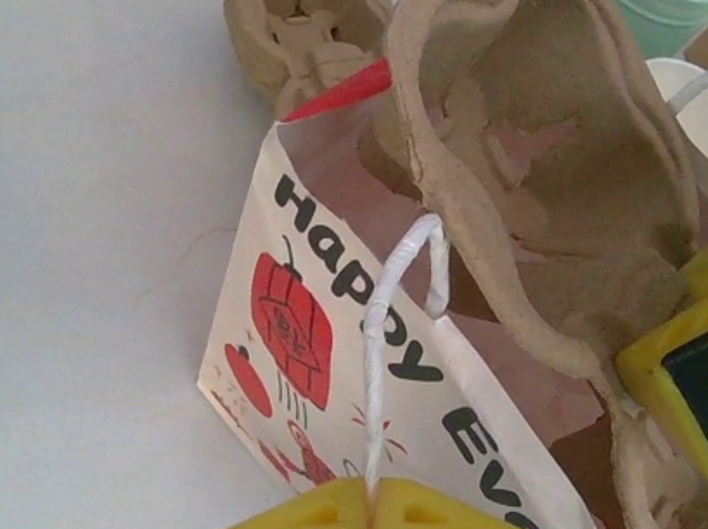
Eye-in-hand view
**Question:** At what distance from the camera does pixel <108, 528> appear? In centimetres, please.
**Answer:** Its depth is about 35.5 cm.

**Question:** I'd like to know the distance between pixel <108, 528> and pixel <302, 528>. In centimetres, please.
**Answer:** Approximately 32.2 cm.

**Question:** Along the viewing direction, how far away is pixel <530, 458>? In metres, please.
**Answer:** Looks like 0.145 m.

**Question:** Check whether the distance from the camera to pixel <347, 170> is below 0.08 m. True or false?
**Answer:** false

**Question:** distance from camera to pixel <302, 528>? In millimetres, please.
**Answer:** That's 77 mm.

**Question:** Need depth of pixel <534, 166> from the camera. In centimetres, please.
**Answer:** Around 22.5 cm.

